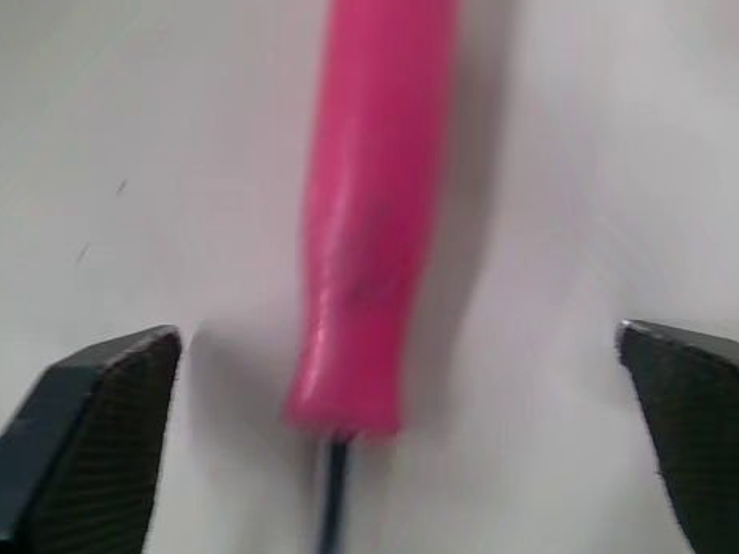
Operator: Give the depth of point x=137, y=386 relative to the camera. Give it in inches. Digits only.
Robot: 3.1
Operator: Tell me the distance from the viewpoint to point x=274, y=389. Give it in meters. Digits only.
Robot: 0.100
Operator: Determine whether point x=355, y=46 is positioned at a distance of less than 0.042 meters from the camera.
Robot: no
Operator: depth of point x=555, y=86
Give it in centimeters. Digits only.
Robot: 10.6
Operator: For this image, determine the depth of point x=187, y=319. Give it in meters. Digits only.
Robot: 0.102
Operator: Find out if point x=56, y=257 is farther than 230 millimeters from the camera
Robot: no
